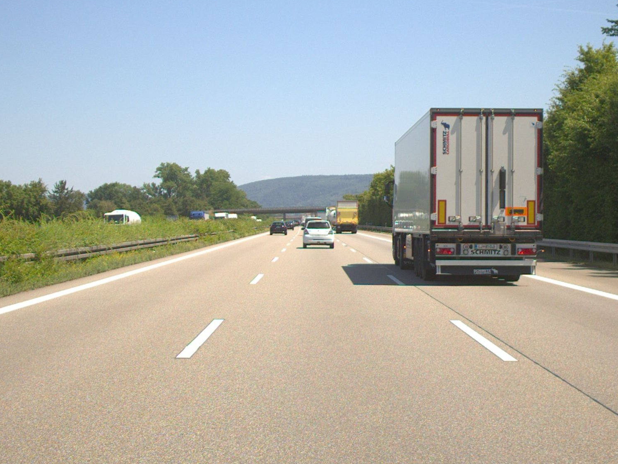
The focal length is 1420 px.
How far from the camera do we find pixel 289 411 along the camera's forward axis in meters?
11.2

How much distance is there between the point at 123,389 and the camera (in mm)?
12584

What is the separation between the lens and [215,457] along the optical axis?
29.9 feet

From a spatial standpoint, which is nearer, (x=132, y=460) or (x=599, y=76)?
(x=132, y=460)

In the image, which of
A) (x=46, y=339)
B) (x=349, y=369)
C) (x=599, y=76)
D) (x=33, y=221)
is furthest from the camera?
(x=599, y=76)

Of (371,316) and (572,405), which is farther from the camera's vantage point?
(371,316)

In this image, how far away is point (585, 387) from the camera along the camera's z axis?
1289 cm

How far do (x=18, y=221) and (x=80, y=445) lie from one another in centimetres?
2259

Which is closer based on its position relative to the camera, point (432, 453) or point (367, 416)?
point (432, 453)

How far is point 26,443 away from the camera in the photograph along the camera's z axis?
31.4ft

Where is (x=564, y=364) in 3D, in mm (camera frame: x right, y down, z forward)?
(2699, 1388, 14916)

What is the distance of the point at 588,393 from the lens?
12.4 meters

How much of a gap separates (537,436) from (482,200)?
21.6 m

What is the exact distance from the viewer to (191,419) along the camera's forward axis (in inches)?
423

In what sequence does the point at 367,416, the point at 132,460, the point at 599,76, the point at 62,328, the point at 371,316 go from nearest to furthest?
the point at 132,460 < the point at 367,416 < the point at 62,328 < the point at 371,316 < the point at 599,76

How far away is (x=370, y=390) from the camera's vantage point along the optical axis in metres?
12.6

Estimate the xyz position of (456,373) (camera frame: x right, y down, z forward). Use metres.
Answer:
(1.46, 1.39, 13.95)

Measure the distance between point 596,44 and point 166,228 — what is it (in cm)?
2213

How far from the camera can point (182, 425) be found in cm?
1044

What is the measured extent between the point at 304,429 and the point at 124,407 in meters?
1.82

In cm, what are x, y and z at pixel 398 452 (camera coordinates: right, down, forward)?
(59, 144, 931)

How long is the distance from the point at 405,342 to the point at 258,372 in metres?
3.86

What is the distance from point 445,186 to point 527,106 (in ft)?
8.33
